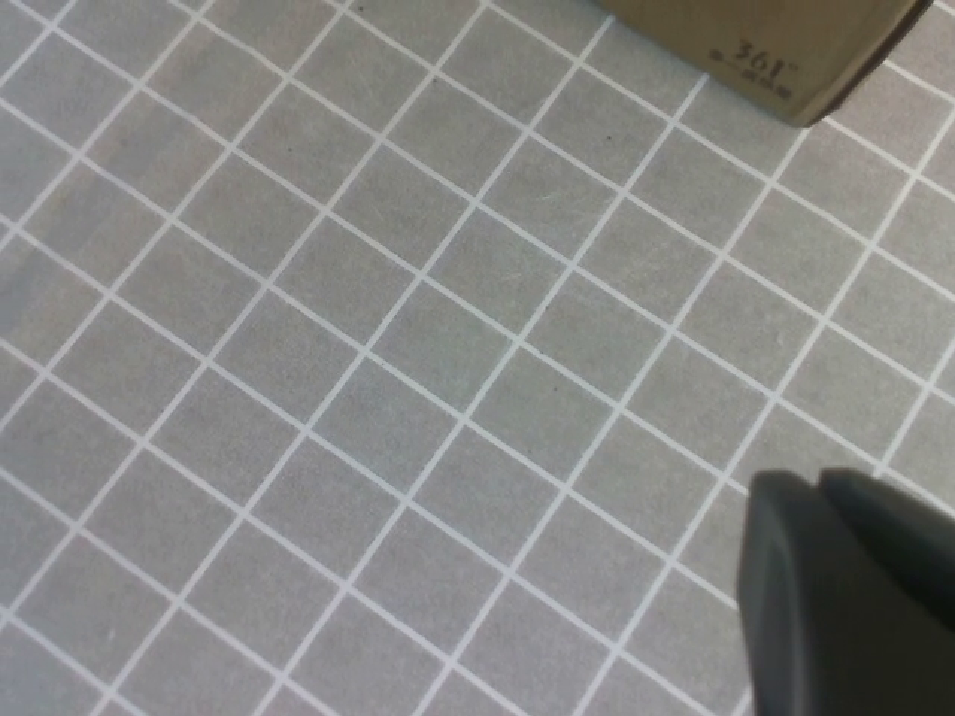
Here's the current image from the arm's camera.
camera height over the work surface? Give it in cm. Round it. The camera is at 35 centimetres.
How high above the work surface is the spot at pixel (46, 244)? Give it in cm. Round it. It's 0 centimetres up.
